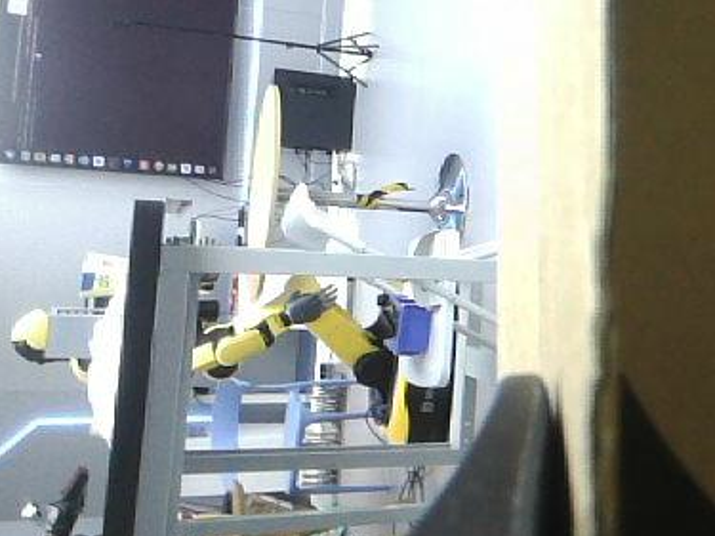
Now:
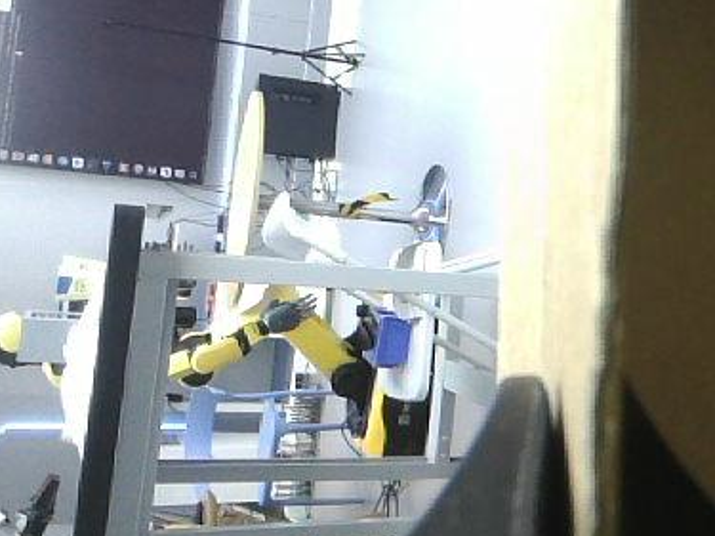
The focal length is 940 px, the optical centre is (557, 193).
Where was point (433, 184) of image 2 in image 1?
[450, 172]
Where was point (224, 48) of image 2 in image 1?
[239, 44]
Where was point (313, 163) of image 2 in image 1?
[331, 155]
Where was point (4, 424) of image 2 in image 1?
[34, 420]
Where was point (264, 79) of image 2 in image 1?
[279, 73]
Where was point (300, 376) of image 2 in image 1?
[324, 366]
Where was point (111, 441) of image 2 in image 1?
[138, 434]
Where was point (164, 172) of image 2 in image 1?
[184, 168]
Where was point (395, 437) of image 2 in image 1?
[419, 424]
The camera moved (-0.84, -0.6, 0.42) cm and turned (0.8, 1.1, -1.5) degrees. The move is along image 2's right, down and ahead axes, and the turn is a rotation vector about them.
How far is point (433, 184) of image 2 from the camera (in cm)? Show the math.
Same point in image 1: (450, 172)
Lens distortion: small
Corrected for the turn = (450, 172) rotated by (-0.8, -1.1, 1.5) degrees = (432, 182)
Disparity in y = 182 - 184 = -2 px, too small to triangulate
Estimated depth ≈ 413.1 cm
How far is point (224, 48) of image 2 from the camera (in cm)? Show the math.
Same point in image 1: (239, 44)
Lens distortion: small
Corrected for the turn = (239, 44) rotated by (-0.8, -1.1, 1.5) degrees = (223, 48)
Disparity in x = 223 - 224 = -1 px, too small to triangulate
Estimated depth ≈ 572.8 cm
